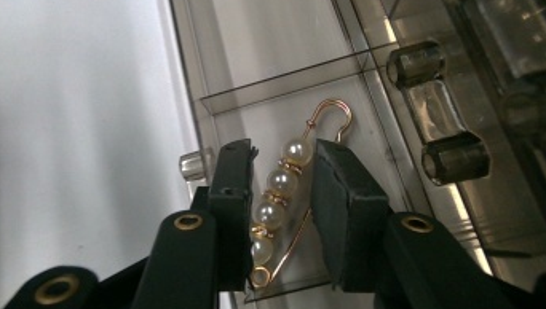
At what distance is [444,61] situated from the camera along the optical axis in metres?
0.087

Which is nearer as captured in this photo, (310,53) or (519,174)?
(519,174)

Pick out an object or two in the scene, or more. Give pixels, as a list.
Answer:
- gold wire pin (276,204)

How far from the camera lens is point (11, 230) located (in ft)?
0.457

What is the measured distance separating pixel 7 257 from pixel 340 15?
17.7 cm

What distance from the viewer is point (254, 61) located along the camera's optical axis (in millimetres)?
152

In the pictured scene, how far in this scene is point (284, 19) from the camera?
0.512 ft

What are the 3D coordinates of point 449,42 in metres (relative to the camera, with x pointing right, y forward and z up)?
(0.040, 0.081, 0.026)

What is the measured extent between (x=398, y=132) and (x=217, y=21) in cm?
9.3

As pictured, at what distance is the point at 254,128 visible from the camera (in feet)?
0.475

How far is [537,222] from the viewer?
7.3cm

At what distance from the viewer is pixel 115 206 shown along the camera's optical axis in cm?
14.0

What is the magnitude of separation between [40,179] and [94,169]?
25 mm

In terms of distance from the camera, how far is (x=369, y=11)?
0.153 m

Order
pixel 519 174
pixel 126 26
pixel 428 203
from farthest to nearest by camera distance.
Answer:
pixel 126 26 > pixel 428 203 > pixel 519 174

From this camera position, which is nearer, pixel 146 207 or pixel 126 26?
pixel 146 207

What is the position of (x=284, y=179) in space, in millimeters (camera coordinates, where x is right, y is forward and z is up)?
(4, 122, -9)

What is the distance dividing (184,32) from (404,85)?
107 millimetres
